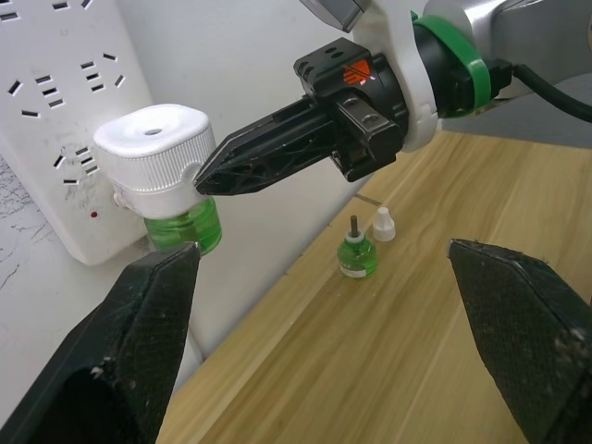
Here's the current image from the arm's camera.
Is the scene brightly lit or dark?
Fairly brightly lit

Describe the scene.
A robot arm with a black gripper reaches toward a white plug-in device holding a green bottle, attached to a white power strip. Below, a small green bottle and a white cap sit on a wood-grain surface beside a pale wall. Dark gripper fingers frame the lower left and right of the view.

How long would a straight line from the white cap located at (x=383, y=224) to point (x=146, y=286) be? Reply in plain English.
approx 41 cm

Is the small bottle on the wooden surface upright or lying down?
Upright

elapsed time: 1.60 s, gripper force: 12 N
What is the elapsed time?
1.60 s

